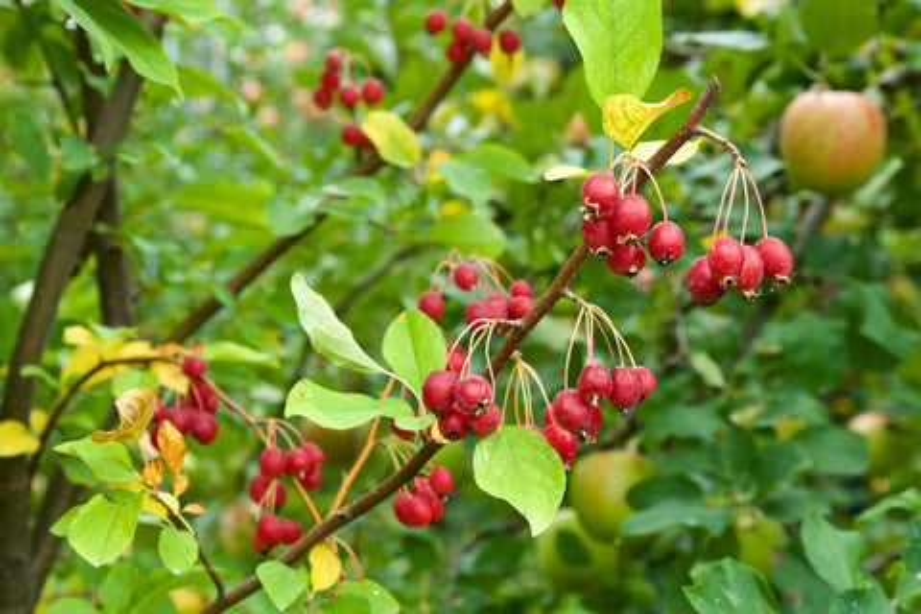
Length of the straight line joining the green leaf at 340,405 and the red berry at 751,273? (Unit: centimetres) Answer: 16.2
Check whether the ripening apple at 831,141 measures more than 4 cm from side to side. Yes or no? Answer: yes
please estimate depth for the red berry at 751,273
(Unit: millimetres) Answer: 503
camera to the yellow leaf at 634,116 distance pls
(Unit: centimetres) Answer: 49.3
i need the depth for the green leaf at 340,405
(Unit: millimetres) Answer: 506
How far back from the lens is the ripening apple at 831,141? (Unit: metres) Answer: 0.912
